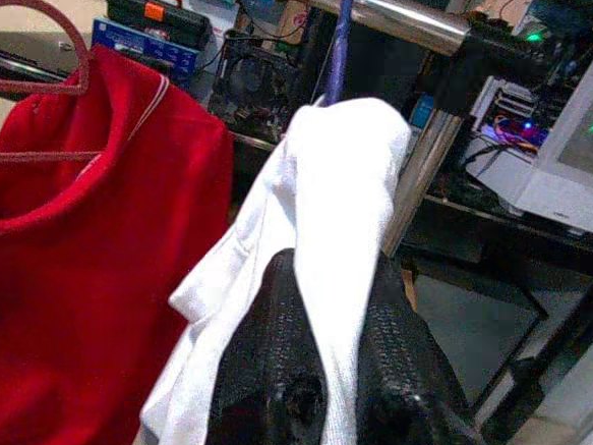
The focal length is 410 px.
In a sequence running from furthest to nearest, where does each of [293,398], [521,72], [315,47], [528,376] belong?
[528,376]
[315,47]
[521,72]
[293,398]

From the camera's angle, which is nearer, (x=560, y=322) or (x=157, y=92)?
(x=157, y=92)

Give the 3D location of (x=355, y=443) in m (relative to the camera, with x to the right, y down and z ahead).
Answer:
(0.009, 0.033, 0.062)

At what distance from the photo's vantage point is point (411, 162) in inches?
11.40

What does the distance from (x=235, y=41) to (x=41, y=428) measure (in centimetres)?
79.3

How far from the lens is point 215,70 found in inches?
45.44

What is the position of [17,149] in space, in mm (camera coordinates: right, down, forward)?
(-221, -58, 319)

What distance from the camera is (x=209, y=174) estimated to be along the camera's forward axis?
39.8 centimetres

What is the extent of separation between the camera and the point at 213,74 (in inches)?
44.59

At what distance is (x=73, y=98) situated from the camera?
1.079 ft

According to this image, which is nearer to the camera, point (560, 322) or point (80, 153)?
point (80, 153)

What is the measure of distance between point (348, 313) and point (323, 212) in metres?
0.019

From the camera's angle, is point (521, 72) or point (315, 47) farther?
point (315, 47)

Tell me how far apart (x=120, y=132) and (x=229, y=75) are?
0.634 metres

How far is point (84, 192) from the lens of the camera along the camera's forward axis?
12.07 inches

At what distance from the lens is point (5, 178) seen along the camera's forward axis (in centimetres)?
32.4

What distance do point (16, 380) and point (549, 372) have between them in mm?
1099

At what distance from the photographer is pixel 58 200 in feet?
1.006

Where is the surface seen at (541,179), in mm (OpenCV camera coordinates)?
(470, -82, 794)

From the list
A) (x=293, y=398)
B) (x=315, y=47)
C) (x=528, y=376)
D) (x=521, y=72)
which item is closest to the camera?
(x=293, y=398)

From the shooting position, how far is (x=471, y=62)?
0.819 ft

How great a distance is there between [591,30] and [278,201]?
3.719 feet

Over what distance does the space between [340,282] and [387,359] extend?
1.4 centimetres
